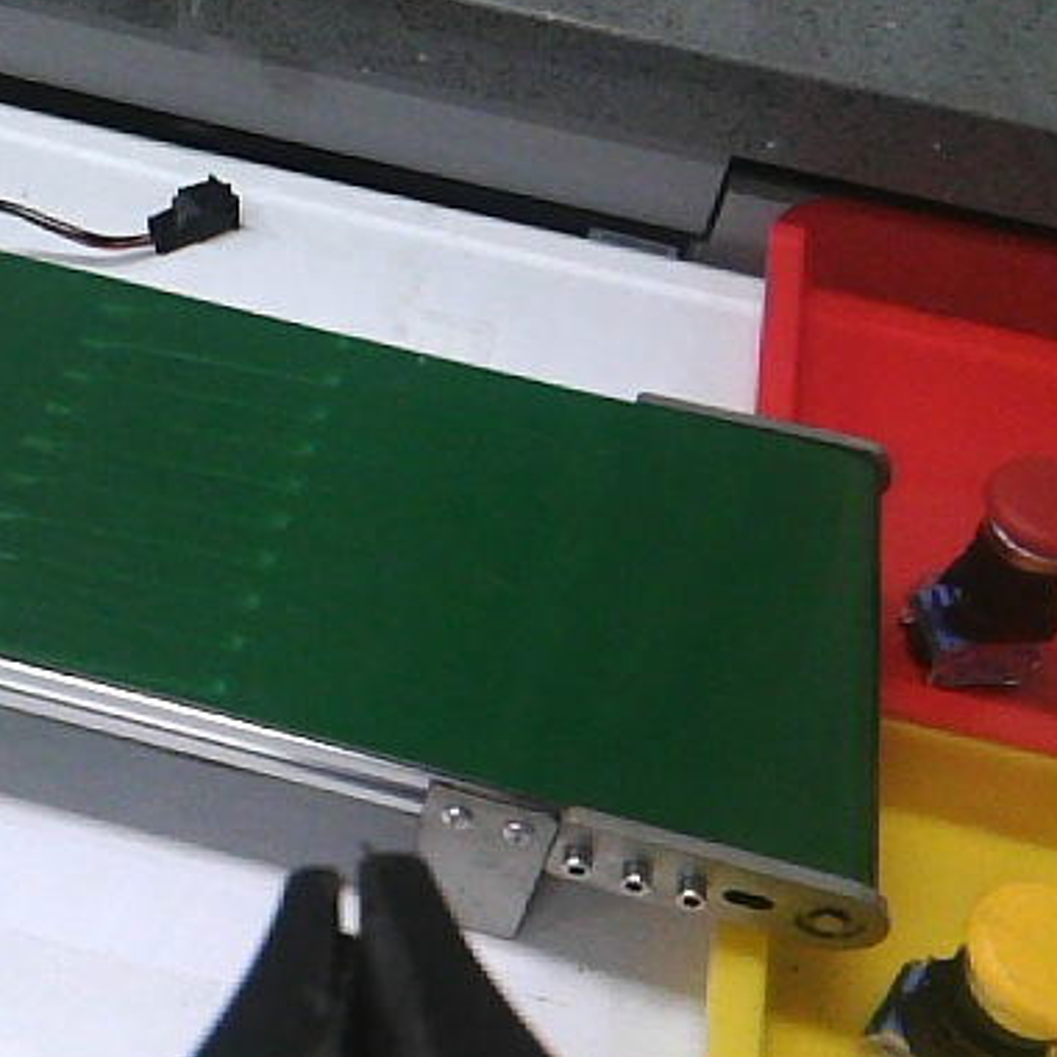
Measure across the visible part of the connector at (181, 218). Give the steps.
Actual span ≈ 3.9 cm
Opposite edges: (151, 231), (236, 197)
Span in the image = √((236 - 151)² + (231 - 197)²) = 92 px
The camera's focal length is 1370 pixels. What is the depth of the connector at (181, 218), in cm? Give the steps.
Depth = focal length × actual span / span in the image = 1370 × 3.9 / 92 = 58.1 cm
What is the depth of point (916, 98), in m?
0.499
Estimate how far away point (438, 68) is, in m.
0.539
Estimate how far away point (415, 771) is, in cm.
34.0
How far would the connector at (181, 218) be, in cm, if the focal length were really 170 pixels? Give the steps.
Depth = focal length × actual span / span in the image = 170 × 3.9 / 92 = 7.2 cm
